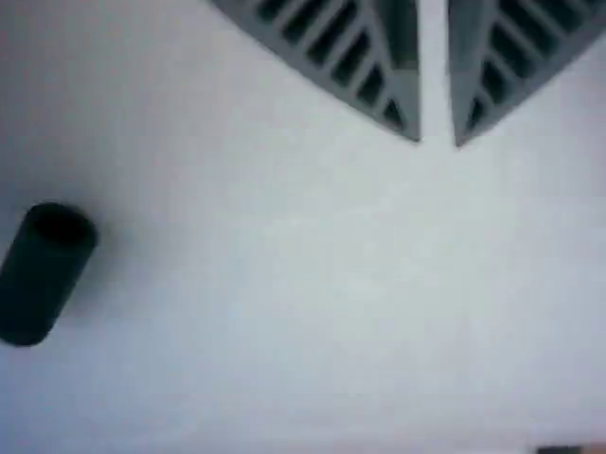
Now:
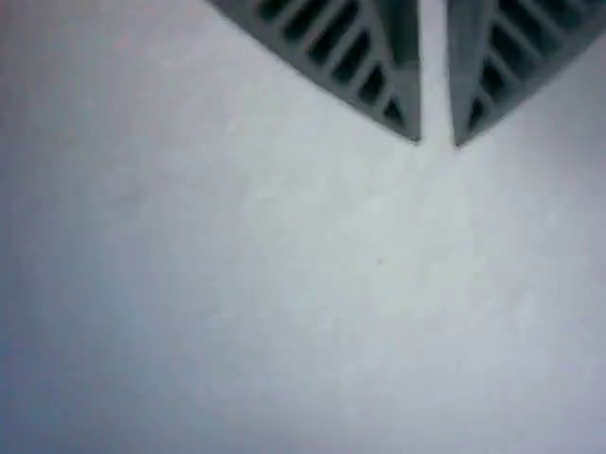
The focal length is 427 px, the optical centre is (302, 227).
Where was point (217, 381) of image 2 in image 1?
[217, 435]
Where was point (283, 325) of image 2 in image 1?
[277, 384]
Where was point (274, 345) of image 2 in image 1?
[269, 402]
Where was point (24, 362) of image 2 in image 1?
[44, 414]
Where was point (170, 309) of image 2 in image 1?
[178, 368]
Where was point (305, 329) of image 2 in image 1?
[296, 388]
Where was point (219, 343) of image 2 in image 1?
[220, 400]
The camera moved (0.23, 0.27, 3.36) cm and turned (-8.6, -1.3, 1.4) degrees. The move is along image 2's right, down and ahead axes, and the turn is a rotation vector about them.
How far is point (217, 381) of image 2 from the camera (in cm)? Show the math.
In image 1: (217, 435)
Lens distortion: small
Corrected for the turn = (217, 435) rotated by (8.6, 1.3, -1.4) degrees = (236, 362)
Parallax in x = 236 - 217 = 19 px
Pixels from centre = 236 - 302 = -66 px
Depth = (focal length * move right - pixels from centre * move ahead) / parallax = (427 * 0.23 - (-66) * 3.36) / 19 = (98.21 - (-221.76)) / 19 = 319.97 / 19 = 16.8 cm
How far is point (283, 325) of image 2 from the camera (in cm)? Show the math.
In image 1: (277, 384)
Lens distortion: small
Corrected for the turn = (277, 384) rotated by (8.6, 1.3, -1.4) degrees = (290, 315)
Parallax in y = 315 - 325 = -10 px
Pixels from centre = 315 - 227 = 88 px
Depth = (focal length * move down - pixels from centre * move ahead) / parallax = (427 * 0.27 - 88 * 3.36) / (-10) = (115.29 - 295.68) / (-10) = -180.39 / (-10) = 18.0 cm
